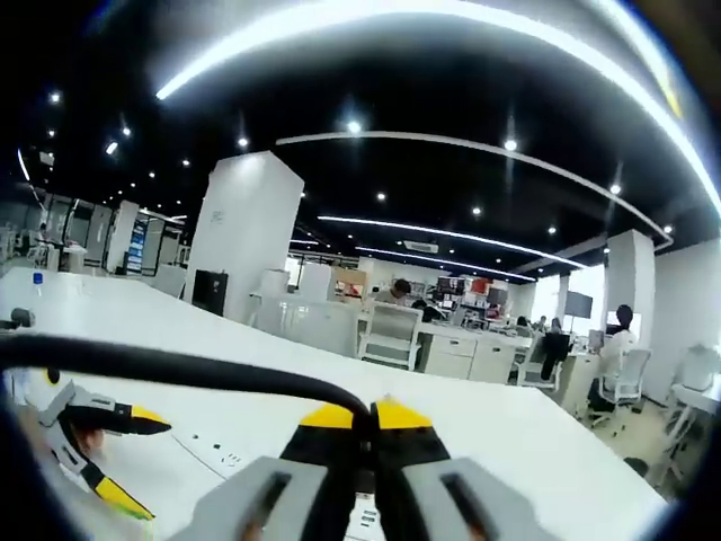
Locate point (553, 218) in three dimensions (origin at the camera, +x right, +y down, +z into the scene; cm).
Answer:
(338.6, -120.1, 314.2)

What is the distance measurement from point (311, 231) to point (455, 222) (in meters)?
3.11

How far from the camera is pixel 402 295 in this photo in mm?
3149

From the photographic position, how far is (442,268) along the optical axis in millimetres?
5037

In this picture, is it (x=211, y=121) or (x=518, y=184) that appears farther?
(x=518, y=184)

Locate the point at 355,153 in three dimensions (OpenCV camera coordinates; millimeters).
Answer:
(-129, -1909, 3091)

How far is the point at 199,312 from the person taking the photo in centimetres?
91.5

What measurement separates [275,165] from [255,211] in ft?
2.28

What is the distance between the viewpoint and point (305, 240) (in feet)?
16.77

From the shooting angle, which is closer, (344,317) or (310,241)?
(344,317)

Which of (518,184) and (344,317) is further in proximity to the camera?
(518,184)

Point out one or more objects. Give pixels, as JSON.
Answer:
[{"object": "cable", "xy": [170, 363]}]

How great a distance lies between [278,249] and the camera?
10.403 ft

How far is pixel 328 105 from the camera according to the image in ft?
6.89

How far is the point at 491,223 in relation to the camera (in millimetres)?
4167

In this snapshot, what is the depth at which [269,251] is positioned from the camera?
2.98 m

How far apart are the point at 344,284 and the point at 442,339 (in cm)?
135.4

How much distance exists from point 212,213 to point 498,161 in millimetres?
3820
